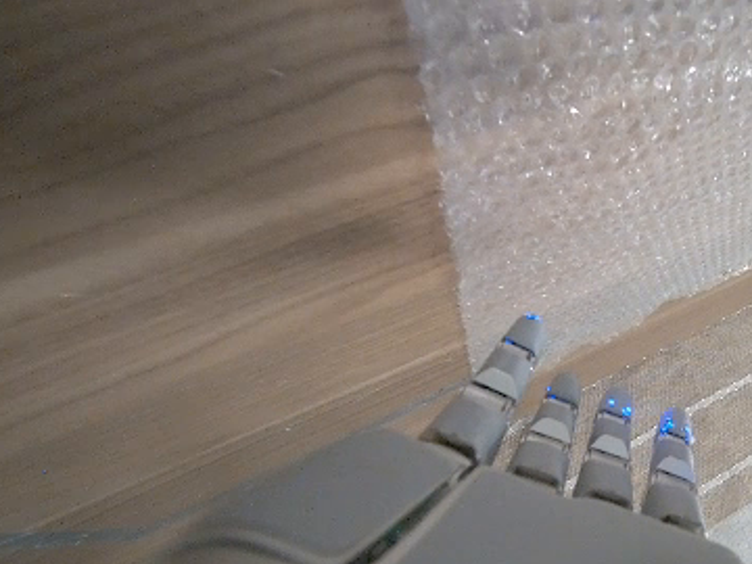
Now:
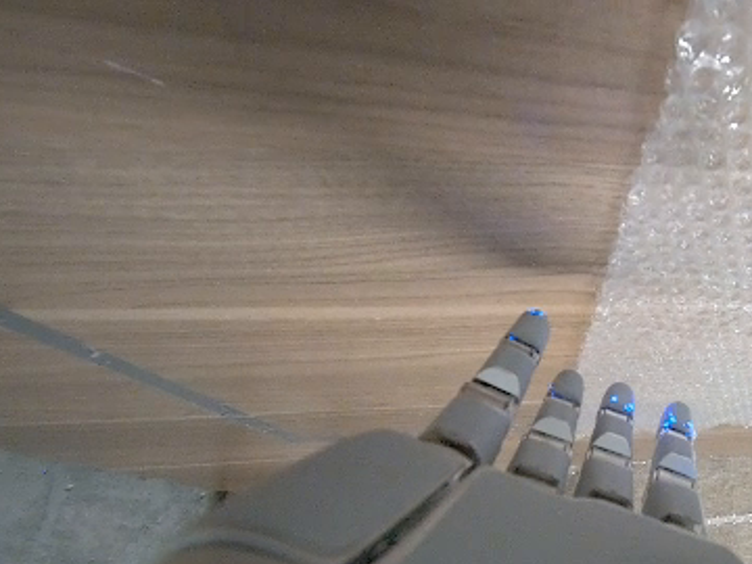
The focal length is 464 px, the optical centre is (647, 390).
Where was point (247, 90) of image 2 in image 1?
out of view
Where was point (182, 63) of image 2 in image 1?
out of view
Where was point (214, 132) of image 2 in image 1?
out of view
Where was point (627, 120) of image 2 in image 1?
out of view
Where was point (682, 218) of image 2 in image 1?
out of view
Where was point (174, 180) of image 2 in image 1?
out of view
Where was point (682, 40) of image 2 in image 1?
out of view
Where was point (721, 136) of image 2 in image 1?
out of view
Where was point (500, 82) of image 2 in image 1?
out of view
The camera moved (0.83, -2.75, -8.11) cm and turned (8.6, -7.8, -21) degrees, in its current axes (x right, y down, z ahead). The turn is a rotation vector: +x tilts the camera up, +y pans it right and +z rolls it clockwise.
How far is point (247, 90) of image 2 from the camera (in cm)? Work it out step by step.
Same point in image 1: out of view, so can't triangulate
Depth ≈ 13.9 cm
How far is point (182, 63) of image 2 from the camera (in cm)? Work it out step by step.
Same point in image 1: out of view, so can't triangulate
Depth ≈ 13.1 cm
